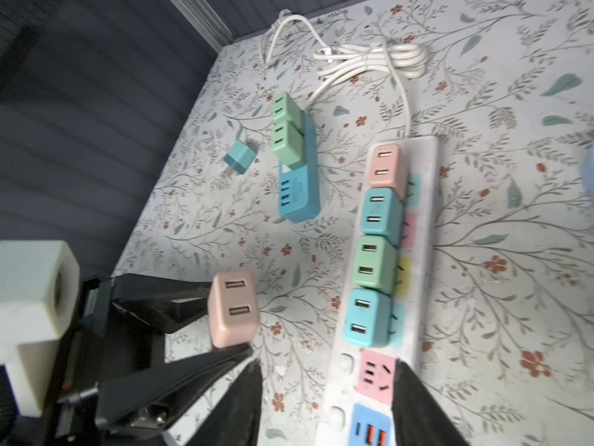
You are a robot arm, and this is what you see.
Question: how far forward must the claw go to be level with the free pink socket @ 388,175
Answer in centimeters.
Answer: Roughly 16.4cm ahead of the tips.

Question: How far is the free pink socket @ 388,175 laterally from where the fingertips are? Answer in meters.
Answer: That's 0.057m to the right.

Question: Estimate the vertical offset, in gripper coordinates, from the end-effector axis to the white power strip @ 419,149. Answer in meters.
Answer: You'd move 0.031m up.

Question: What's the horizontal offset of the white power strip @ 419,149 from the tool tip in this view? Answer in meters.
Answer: My estimate is 0.102m to the right.

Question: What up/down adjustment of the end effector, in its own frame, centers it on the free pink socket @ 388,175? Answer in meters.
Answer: Move 0.021m up.

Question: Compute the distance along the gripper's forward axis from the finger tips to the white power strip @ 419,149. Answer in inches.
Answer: I'd say 8.7in.

